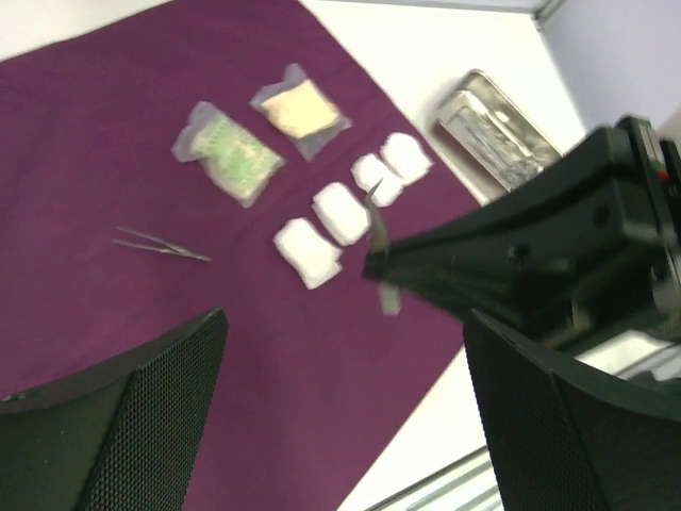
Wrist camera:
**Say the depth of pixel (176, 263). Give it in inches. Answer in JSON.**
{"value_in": 17.9}

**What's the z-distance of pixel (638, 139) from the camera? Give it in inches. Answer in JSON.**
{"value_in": 6.0}

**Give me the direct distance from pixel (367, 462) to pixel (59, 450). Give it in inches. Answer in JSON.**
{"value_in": 18.0}

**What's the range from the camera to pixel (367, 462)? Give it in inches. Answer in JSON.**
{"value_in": 18.4}

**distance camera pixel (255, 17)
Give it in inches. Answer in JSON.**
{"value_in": 23.2}

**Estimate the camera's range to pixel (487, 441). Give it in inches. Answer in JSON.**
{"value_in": 4.8}

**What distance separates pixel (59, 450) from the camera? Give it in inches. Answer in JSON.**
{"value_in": 2.5}

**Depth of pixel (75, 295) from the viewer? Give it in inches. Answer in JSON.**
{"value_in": 16.1}

